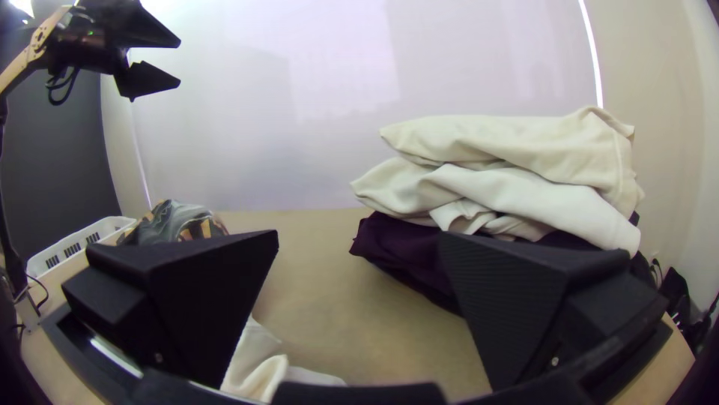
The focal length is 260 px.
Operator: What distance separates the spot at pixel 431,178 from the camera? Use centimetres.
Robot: 23.3cm
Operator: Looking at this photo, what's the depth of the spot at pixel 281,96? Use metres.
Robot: 0.693m
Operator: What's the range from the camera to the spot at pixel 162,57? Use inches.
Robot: 30.2in
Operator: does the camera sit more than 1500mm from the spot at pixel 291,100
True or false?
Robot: False
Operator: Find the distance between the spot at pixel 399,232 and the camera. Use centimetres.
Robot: 26.0cm
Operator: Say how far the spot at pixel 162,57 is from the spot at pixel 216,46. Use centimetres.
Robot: 36.1cm
